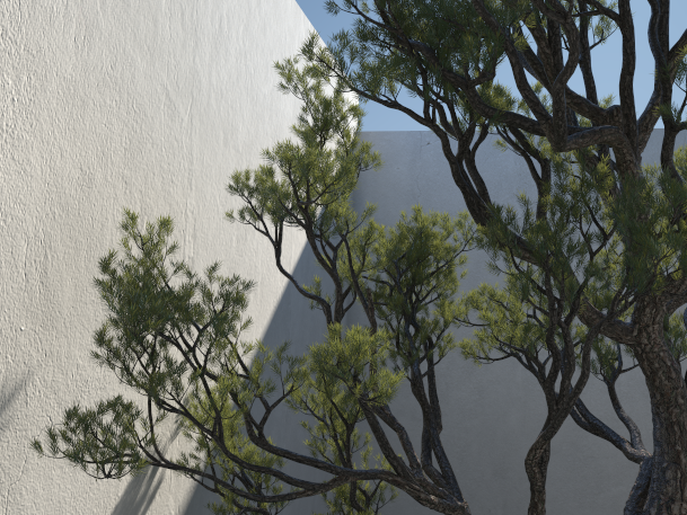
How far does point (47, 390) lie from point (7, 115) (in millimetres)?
748

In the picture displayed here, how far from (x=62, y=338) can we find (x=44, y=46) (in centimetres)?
80

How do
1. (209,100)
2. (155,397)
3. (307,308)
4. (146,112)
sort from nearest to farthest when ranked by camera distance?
(155,397) → (146,112) → (209,100) → (307,308)

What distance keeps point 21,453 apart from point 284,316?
8.08ft

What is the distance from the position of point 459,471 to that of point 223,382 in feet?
12.6

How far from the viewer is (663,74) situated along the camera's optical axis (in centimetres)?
273

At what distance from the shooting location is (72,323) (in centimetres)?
287

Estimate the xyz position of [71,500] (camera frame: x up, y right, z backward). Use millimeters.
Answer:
(-712, -797, -2860)

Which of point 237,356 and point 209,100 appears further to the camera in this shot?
point 209,100

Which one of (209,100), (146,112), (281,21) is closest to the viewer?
(146,112)

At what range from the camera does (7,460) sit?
2531 millimetres

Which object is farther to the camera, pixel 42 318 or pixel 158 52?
pixel 158 52

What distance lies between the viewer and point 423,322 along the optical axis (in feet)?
12.2

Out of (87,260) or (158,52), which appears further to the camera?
(158,52)

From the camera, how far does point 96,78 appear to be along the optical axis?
9.89 ft

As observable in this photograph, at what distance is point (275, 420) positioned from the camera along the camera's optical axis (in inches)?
191

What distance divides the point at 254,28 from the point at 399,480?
7.62 feet

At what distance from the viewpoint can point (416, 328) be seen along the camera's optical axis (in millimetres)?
3748

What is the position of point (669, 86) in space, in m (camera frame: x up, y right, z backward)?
(0.45, 0.87, -2.73)

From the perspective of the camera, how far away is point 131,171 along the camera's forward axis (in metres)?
3.25

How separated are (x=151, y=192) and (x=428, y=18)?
4.15ft

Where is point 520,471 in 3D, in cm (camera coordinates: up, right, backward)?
(-130, 108, -599)

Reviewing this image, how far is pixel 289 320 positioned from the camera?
16.6ft
